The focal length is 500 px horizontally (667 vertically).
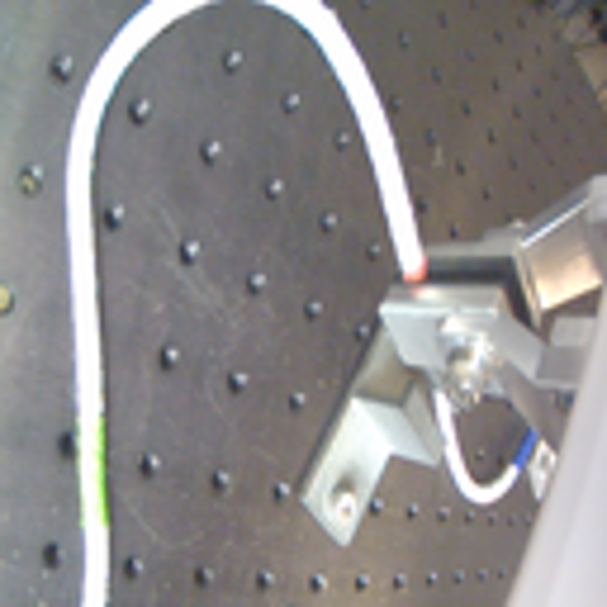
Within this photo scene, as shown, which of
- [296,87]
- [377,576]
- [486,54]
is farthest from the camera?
[486,54]

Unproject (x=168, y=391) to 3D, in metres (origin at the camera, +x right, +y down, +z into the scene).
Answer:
(-0.039, 0.018, 0.144)

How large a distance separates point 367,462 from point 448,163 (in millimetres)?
109

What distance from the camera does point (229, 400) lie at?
0.156 metres

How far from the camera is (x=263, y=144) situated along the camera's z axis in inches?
6.36

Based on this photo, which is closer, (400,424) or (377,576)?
(400,424)

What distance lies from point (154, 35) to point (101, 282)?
0.057m

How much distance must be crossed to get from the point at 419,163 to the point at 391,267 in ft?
0.128

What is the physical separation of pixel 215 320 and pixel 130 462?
0.041m

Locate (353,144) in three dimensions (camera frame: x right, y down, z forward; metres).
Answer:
(0.020, -0.046, 0.186)

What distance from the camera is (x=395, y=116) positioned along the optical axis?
200 mm

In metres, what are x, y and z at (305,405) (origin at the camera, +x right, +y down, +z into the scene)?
(0.002, 0.026, 0.174)

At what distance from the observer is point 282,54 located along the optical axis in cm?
16.5

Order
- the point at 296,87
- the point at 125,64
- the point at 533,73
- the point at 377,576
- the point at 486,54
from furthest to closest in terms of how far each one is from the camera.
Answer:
the point at 533,73, the point at 486,54, the point at 377,576, the point at 296,87, the point at 125,64

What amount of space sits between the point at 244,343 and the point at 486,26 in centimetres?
19.0

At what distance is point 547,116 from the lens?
0.290 metres

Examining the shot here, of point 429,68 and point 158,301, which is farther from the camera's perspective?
point 429,68

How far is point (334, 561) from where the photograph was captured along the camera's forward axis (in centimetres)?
18.4

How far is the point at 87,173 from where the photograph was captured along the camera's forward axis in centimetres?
12.6

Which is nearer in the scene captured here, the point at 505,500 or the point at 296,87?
the point at 296,87

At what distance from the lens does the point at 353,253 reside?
0.187 m

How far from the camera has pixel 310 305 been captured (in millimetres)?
178
